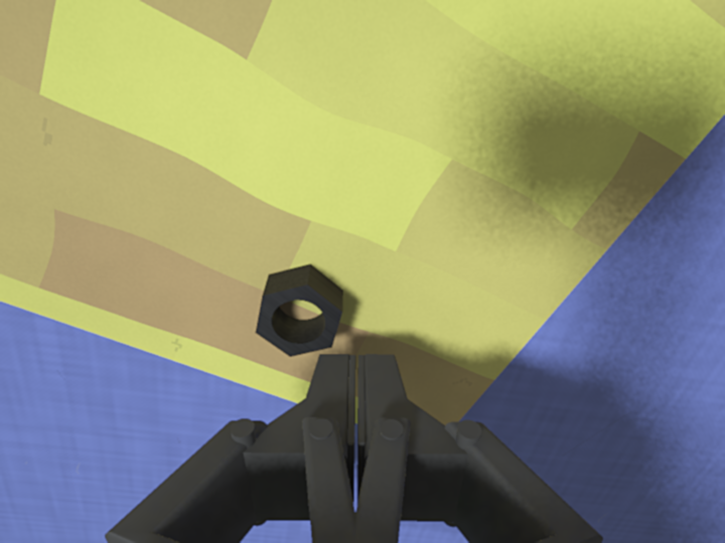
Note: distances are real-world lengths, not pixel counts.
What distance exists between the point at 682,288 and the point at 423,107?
0.276 feet

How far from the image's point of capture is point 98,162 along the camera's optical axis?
0.342ft

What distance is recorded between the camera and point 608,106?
0.100m

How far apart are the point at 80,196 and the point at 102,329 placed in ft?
0.125

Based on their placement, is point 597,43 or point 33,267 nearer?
point 597,43

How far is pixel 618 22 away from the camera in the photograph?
3.64 inches

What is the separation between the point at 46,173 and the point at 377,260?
3.03 inches

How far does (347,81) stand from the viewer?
97 mm

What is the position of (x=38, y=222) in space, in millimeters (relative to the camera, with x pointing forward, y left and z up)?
(111, 76, 11)

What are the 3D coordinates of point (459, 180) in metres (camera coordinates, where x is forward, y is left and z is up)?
(0.108, -0.022, 0.021)

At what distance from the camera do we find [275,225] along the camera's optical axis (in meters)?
0.113

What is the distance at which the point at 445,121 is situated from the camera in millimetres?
101

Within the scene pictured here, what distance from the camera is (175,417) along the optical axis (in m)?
0.145

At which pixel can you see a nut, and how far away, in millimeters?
(294, 329), 122 millimeters

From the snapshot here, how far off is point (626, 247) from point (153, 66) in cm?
11.5

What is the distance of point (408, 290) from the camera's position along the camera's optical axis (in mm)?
123
